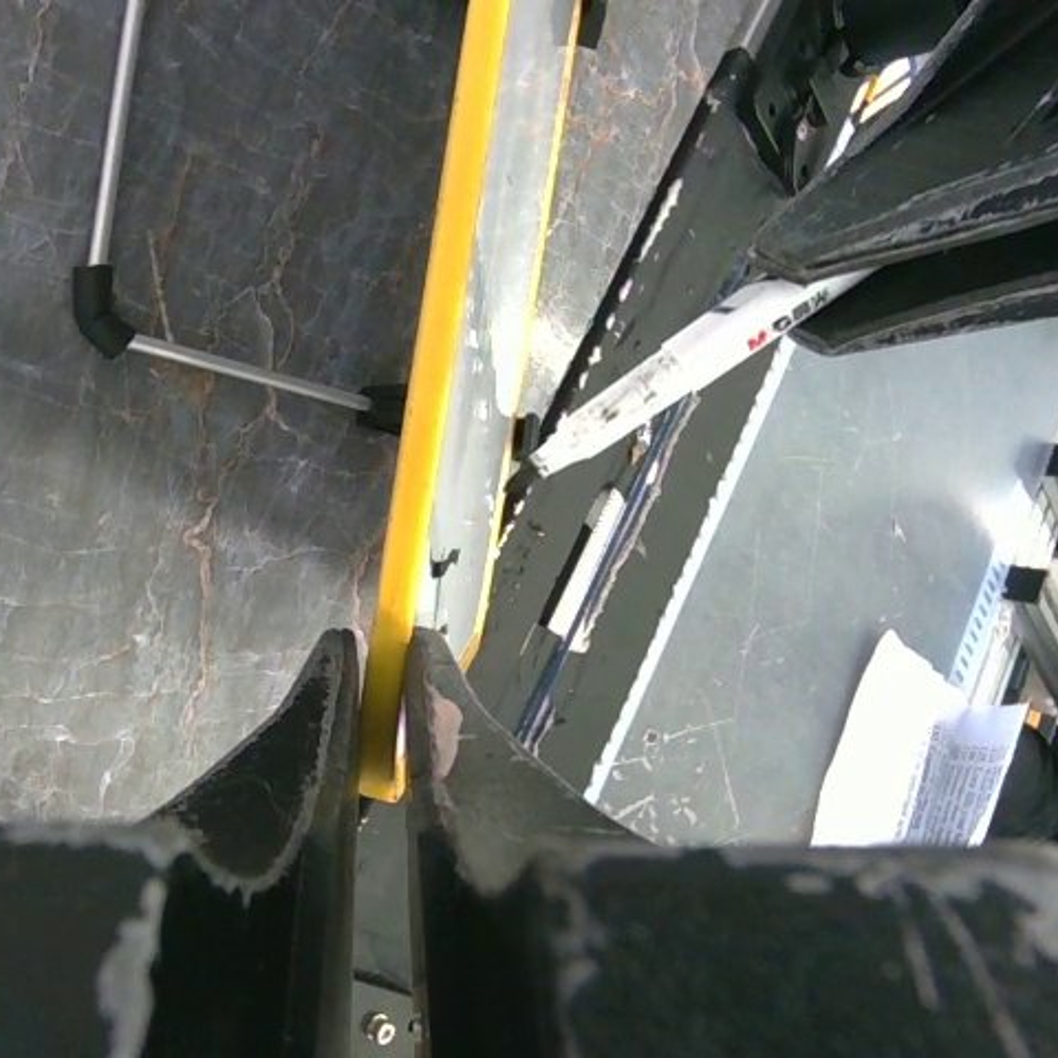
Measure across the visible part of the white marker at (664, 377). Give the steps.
Physical span ≈ 5.2 cm
Edges: (531, 466), (805, 284)
Apparent span = √((805 - 531)² + (466 - 284)²) = 329 px
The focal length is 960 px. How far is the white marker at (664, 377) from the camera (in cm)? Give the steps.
Distance from the camera = focal length × physical span / apparent span = 960 × 5.2 / 329 = 15.2 cm
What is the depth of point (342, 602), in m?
0.34
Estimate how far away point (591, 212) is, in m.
0.39
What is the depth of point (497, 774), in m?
0.09
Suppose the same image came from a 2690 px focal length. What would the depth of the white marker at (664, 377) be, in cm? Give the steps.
Distance from the camera = focal length × physical span / apparent span = 2690 × 5.2 / 329 = 42.5 cm
